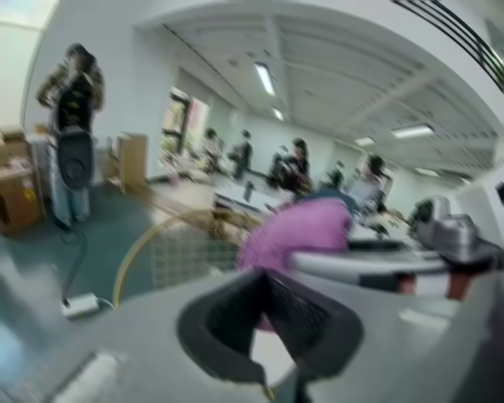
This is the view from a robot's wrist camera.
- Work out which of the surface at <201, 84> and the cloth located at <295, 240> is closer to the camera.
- the cloth located at <295, 240>
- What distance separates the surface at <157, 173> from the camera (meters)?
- 3.0 m.
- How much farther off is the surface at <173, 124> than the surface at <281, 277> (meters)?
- The gap is 3.1 m.
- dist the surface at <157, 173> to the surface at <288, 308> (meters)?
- They're about 3.6 m apart.
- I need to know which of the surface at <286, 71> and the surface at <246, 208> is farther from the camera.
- The surface at <286, 71>, by depth.
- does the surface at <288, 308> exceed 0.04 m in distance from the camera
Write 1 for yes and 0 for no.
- 1
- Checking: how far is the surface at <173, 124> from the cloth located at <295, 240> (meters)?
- 4.0 m or so.
